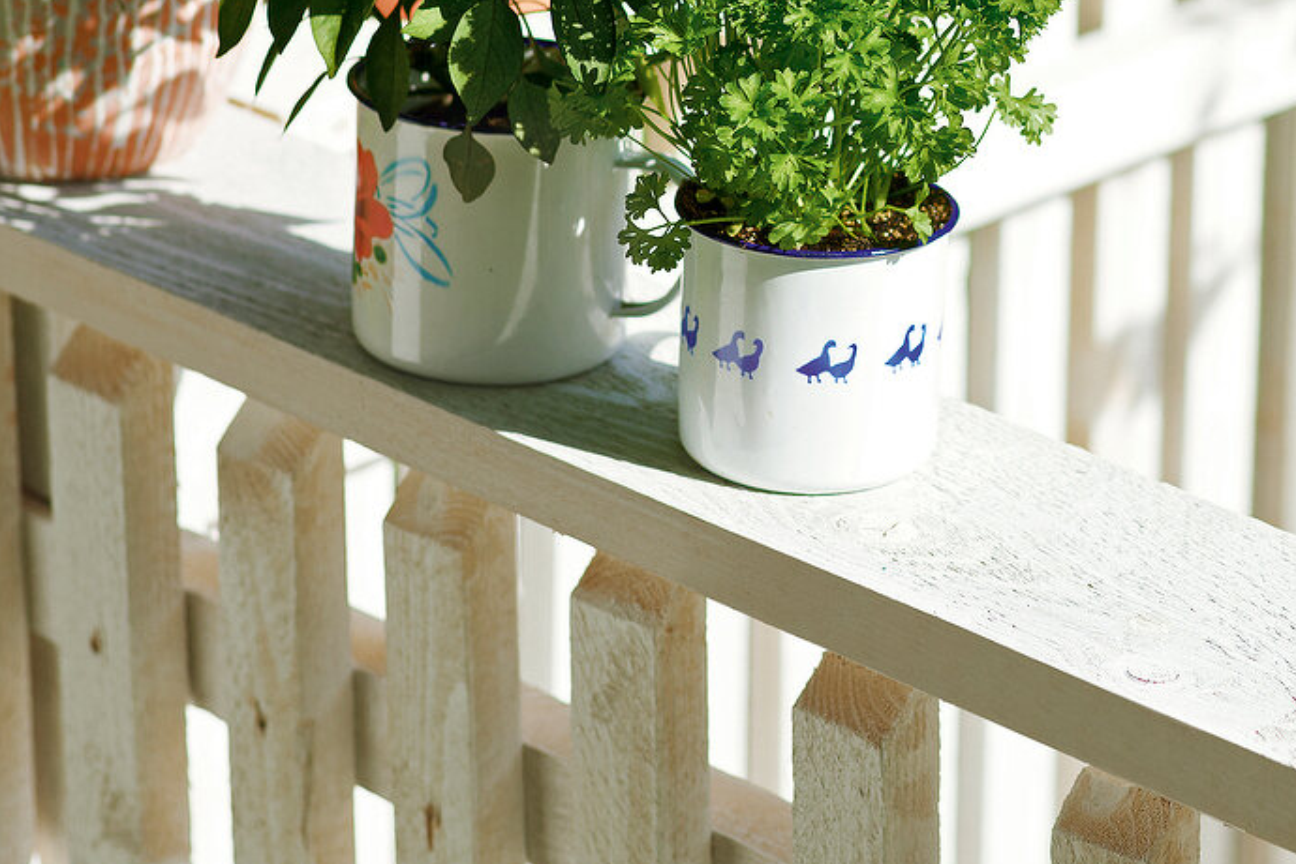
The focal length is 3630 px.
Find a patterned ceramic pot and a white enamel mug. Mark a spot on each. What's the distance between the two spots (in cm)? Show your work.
Patterned ceramic pot: pixel (40, 25), depth ≈ 138.4 cm
White enamel mug: pixel (491, 256), depth ≈ 126.2 cm
Difference across the image ≈ 19.3 cm
Depth difference = 138.4 - 126.2 = 12.2 cm
Straight-line distance = √(difference across the image² + depth difference²) = √(19.3² + 12.2²) = 22.8 cm
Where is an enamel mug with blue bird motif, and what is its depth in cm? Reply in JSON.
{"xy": [810, 361], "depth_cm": 119.8}
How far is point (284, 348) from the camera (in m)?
1.318
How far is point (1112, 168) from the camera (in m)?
1.844
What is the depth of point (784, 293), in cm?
119.3
